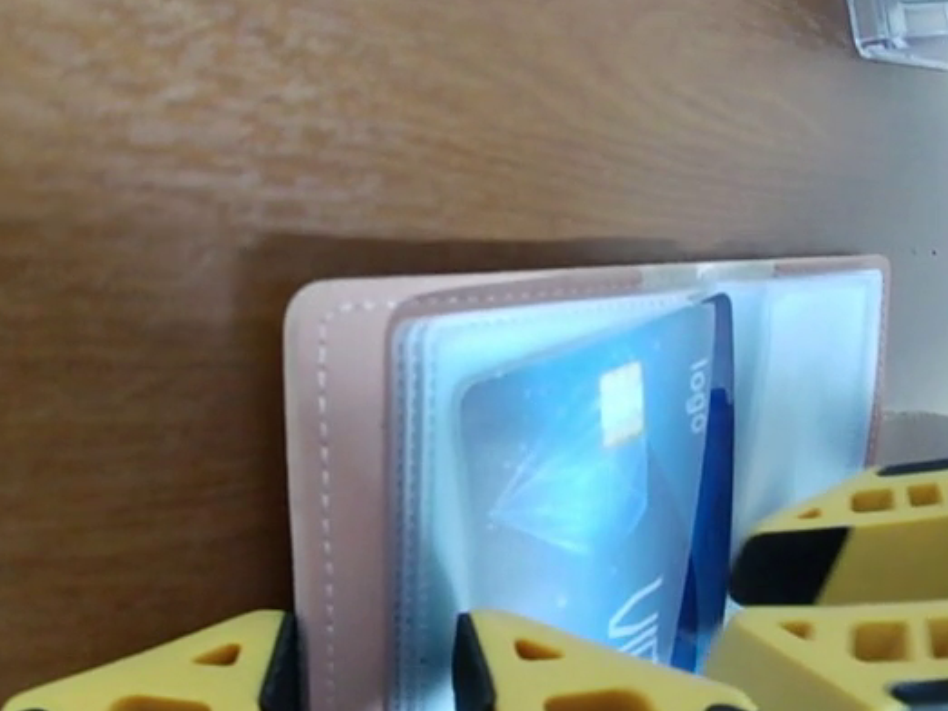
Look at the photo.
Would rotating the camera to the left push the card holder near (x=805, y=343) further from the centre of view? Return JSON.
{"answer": "yes"}
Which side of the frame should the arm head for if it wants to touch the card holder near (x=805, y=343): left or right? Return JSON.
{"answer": "right"}
